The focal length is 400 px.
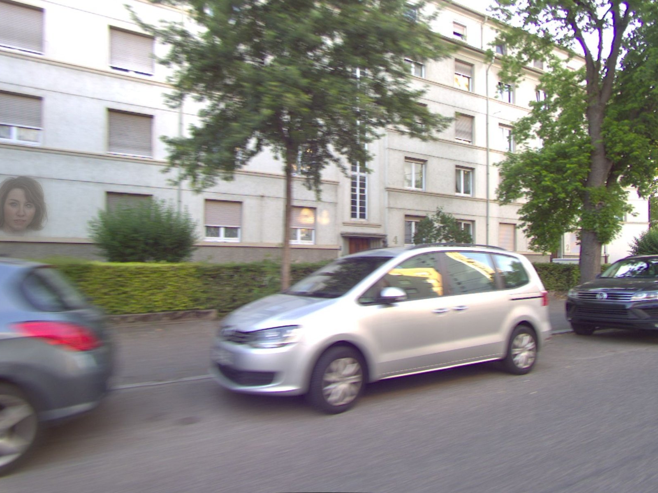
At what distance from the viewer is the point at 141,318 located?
28.6 ft

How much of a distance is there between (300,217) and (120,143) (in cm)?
784

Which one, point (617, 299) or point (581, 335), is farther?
point (581, 335)

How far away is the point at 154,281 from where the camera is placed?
896 centimetres

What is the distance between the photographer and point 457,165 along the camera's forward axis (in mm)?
23792

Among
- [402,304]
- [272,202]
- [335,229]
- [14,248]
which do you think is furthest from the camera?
[335,229]

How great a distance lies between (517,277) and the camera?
19.3 ft

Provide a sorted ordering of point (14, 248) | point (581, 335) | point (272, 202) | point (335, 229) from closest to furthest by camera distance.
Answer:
1. point (581, 335)
2. point (14, 248)
3. point (272, 202)
4. point (335, 229)

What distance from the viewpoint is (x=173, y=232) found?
11.6 m

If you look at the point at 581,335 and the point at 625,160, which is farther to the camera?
the point at 625,160

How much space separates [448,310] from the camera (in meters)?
4.78

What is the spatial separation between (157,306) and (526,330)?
7.43 m

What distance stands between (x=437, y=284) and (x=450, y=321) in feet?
1.46

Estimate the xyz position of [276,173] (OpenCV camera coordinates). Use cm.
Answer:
(-235, -311, 1804)

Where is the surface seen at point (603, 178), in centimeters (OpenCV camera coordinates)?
(1096, -262, 1627)

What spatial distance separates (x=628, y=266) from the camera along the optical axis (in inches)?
390

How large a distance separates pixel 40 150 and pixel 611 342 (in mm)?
17268

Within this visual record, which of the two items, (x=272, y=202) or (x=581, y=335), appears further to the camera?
(x=272, y=202)

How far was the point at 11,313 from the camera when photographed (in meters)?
2.91

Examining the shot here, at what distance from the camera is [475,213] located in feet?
79.6

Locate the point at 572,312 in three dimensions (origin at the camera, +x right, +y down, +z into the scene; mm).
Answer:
(4962, 1300, 8277)

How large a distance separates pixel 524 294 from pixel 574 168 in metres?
11.5

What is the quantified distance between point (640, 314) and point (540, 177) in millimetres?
8785
